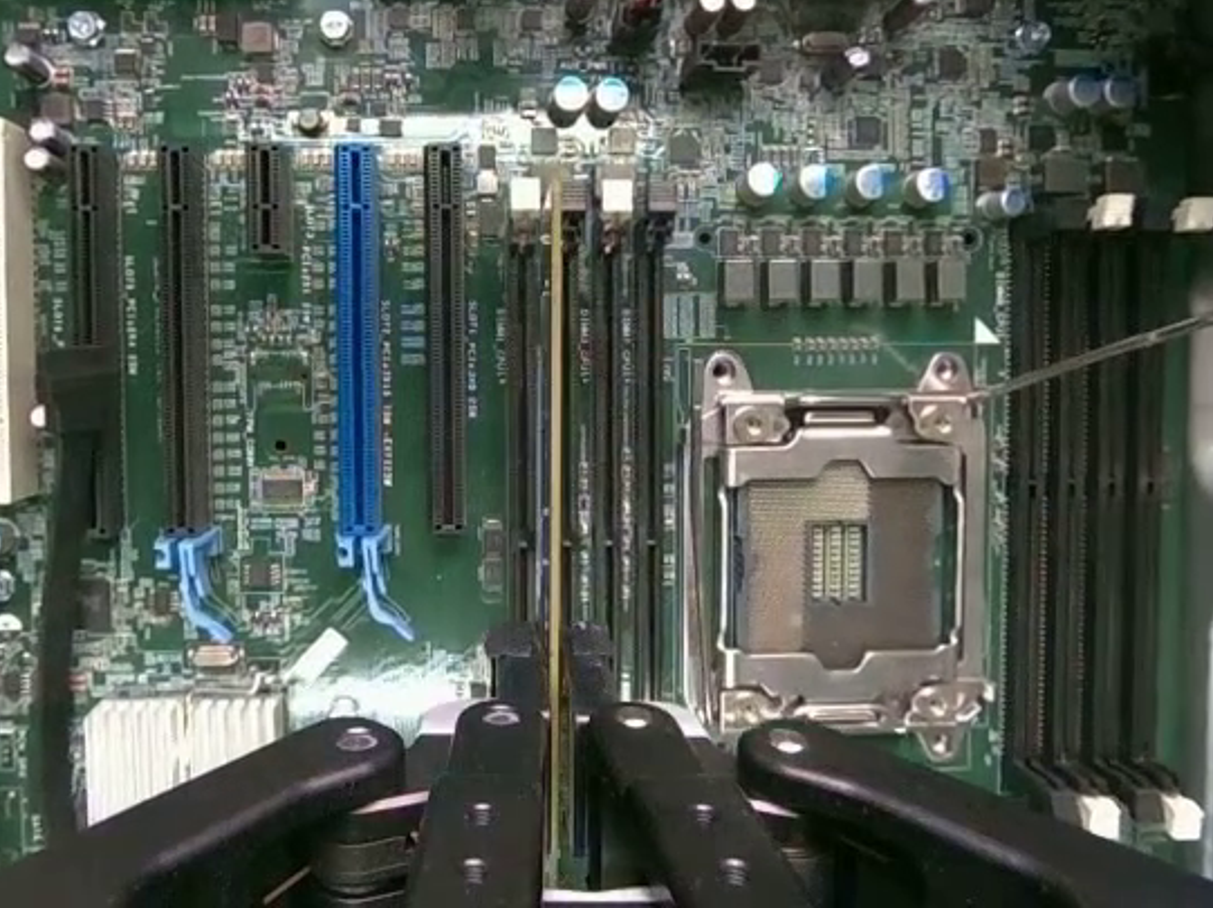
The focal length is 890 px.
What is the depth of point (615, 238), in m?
0.203
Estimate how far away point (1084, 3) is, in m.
0.219
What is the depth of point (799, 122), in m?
0.216
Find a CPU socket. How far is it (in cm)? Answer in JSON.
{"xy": [837, 505], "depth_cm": 21.6}
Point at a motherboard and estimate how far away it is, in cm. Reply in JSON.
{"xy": [243, 247], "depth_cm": 21.1}
